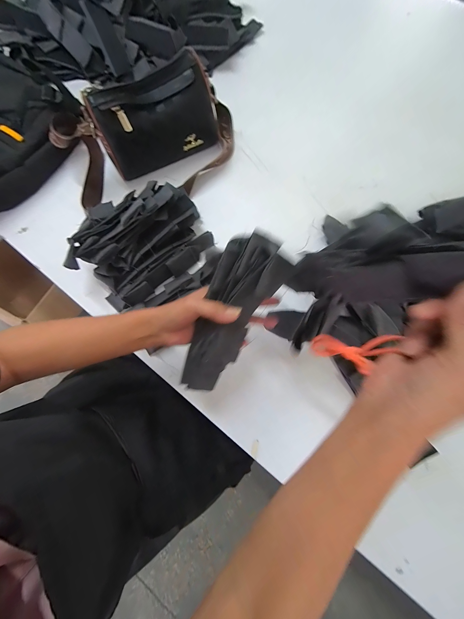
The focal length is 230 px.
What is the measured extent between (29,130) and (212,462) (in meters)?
0.742

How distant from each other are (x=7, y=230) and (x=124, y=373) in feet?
1.295

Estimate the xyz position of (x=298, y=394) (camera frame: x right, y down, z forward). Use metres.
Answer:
(0.112, 0.143, 0.385)

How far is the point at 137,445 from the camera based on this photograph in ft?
1.183

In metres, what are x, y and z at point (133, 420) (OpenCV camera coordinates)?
(-0.165, 0.186, 0.384)

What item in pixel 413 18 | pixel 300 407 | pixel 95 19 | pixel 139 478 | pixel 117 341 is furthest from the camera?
pixel 413 18

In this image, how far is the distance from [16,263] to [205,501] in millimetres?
1447

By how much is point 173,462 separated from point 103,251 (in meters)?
0.367

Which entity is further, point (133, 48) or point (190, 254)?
point (133, 48)

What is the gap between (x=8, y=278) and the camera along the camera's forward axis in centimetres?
120.0

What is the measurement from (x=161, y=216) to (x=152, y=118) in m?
0.174

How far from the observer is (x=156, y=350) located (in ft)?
1.336

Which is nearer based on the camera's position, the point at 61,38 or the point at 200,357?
the point at 200,357

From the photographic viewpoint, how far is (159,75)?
390 millimetres

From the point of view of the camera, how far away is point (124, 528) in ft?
0.855

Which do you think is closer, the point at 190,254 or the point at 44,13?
the point at 190,254

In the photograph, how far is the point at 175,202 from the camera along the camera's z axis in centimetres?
41.9

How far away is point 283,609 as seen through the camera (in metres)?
0.163

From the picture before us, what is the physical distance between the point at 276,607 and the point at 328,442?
118 millimetres

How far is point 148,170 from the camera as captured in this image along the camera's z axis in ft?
1.633

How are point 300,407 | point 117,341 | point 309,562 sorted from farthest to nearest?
point 300,407 > point 117,341 > point 309,562

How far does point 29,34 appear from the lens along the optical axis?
571 millimetres

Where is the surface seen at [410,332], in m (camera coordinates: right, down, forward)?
(0.140, 0.018, 0.180)
